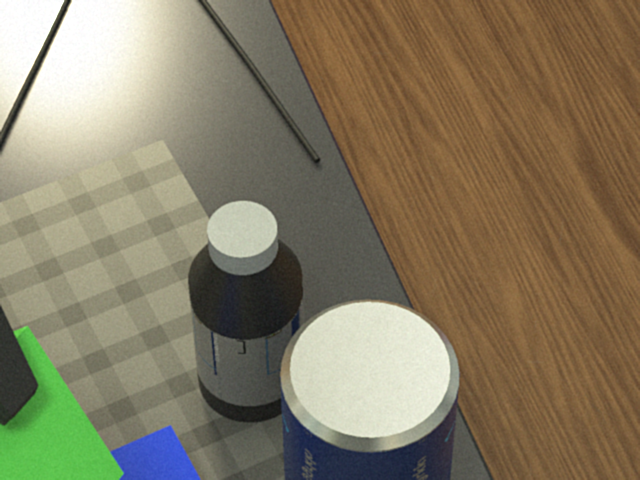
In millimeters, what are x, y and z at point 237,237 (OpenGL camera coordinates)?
(-35, 1, -863)

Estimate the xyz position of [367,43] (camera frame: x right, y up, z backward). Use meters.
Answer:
(0.046, 0.189, -1.949)

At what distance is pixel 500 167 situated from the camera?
6.098 ft

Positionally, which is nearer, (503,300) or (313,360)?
(313,360)

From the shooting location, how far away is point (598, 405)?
1.708 meters

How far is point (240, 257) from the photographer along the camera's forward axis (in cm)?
85.7

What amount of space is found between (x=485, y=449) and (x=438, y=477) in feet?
2.719

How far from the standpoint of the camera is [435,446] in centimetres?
83.5

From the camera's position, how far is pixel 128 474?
34.14 inches

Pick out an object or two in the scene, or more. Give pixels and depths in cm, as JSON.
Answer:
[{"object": "can", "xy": [369, 396], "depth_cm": 82.5}]

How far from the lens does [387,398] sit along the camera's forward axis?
0.825m

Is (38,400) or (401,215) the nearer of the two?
(38,400)

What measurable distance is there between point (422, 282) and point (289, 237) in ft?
2.565

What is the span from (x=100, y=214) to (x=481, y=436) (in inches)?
29.02

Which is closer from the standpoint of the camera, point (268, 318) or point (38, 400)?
point (38, 400)

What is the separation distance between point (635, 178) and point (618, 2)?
0.218m

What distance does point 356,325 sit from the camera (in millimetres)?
846

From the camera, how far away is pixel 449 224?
182.1 centimetres
